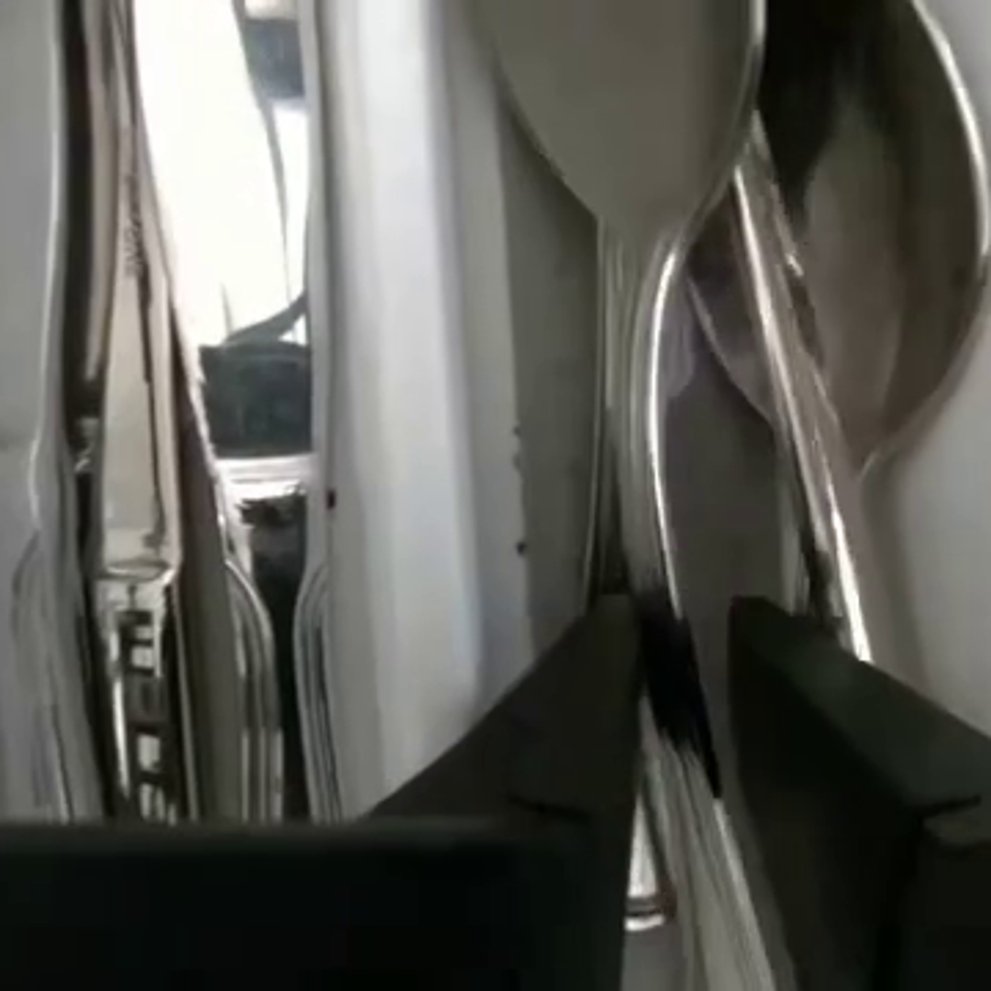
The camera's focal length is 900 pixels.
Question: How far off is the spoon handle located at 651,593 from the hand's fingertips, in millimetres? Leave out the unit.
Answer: 14

